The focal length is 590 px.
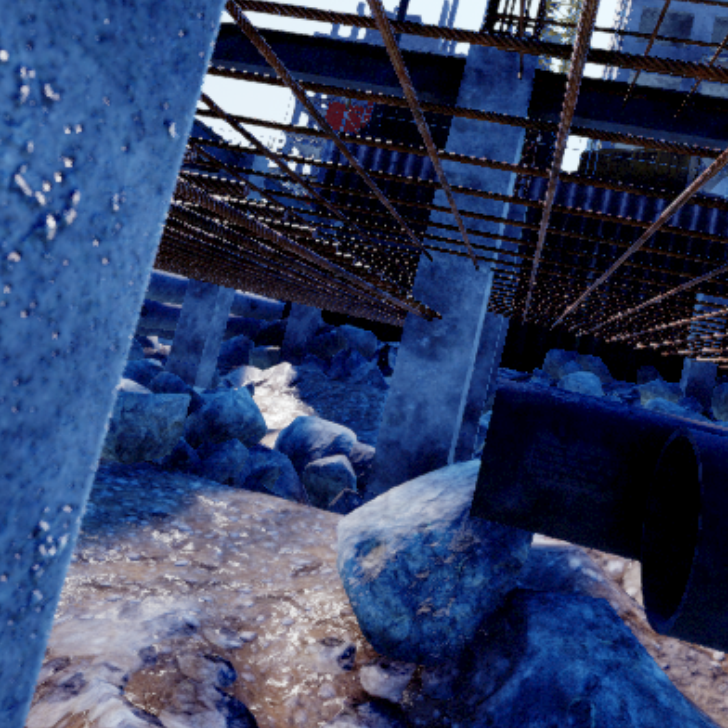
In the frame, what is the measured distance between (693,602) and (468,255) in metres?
3.13

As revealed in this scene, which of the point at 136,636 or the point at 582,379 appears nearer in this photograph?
the point at 136,636

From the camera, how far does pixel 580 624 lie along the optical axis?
9.61 ft

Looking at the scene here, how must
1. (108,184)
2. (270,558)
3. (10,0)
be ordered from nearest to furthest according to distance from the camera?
(10,0) → (108,184) → (270,558)

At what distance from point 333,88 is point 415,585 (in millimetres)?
2422

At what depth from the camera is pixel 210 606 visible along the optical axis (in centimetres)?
339

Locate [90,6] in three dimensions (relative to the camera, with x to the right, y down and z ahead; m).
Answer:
(-0.20, -0.27, 0.44)

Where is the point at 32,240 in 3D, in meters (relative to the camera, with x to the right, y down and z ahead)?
(-0.24, -0.09, 0.46)

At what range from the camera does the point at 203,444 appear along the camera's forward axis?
6.66 metres

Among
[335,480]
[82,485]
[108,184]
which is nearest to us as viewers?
[108,184]

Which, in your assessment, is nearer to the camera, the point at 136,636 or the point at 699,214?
the point at 136,636

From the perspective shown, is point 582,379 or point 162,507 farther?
point 582,379

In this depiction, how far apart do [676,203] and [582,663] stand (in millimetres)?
2055

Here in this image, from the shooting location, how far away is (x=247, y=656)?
121 inches

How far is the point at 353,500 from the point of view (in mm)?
6784

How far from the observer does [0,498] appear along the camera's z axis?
51 centimetres

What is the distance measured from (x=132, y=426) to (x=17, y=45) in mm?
5609

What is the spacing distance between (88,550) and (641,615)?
11.2 feet

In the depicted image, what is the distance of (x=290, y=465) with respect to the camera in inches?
281

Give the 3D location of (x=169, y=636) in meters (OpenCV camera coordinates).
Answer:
(-0.84, 1.18, 2.96)

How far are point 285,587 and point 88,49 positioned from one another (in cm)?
363

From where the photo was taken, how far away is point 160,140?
56cm

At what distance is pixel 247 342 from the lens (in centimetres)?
1749
